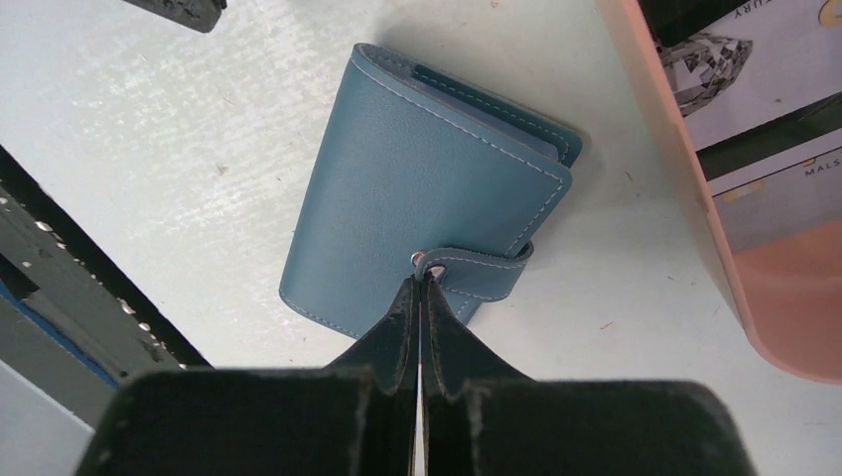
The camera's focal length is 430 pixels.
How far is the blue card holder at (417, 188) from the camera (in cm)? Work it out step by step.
Physical size ≈ 7.8 cm
Edges: (313, 171), (530, 254)
Apparent size = √((530 − 313)² + (254 − 171)²) = 232 px
Distance from the camera = focal length × physical size / apparent size = 430 × 7.8 / 232 = 14.5 cm
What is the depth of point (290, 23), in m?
0.130
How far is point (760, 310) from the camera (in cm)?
13.7
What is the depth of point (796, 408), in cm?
19.4
